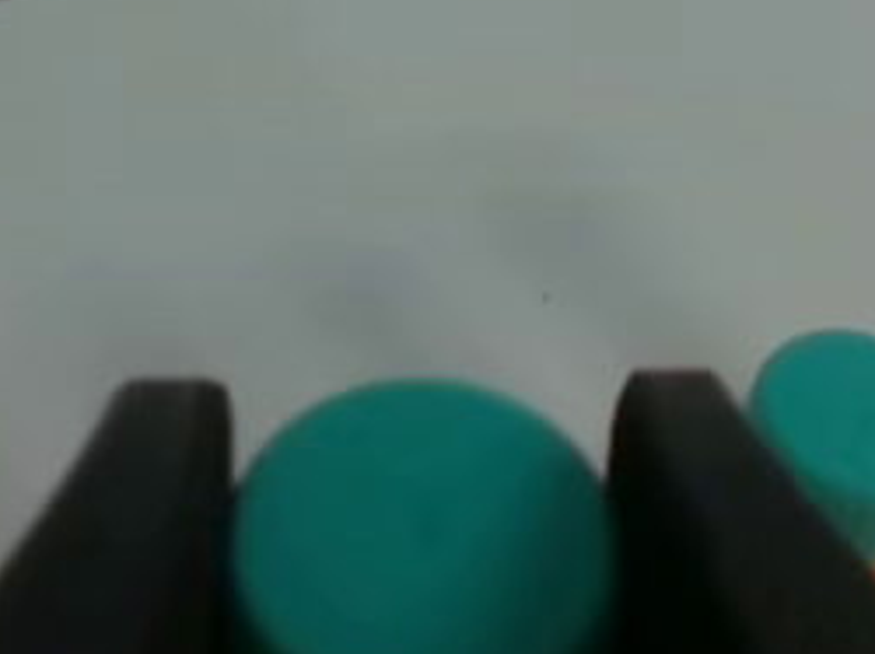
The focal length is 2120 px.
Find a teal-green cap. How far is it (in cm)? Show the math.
Position in the image: (421, 540)
Opposite edges: (232, 606), (607, 606)
Span in the image = 607 − 232 = 375 px
Actual span ≈ 1.8 cm
Distance from the camera = focal length × actual span ÷ span in the image = 2120 × 1.8 ÷ 375 = 10.2 cm
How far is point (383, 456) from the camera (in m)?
0.11
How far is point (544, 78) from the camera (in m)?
0.42
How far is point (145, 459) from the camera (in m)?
0.10
